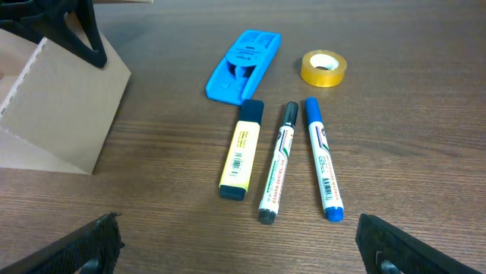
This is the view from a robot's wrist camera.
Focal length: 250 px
> Based on the wrist camera, what up or down move of the end effector aligns it with the yellow tape roll? Answer in inches.
up: 1.1 inches
> Give me the fingertip distance to the yellow highlighter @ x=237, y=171. Answer in inches.
5.0 inches
> If you want to line up with the blue-capped marker @ x=332, y=205, is it a left or a right move?
right
> Would the gripper have to move left or right to meet the yellow tape roll?
right
> Compute the depth of the blue-capped marker @ x=332, y=205 in camera coordinates. Answer in inches.
7.9 inches
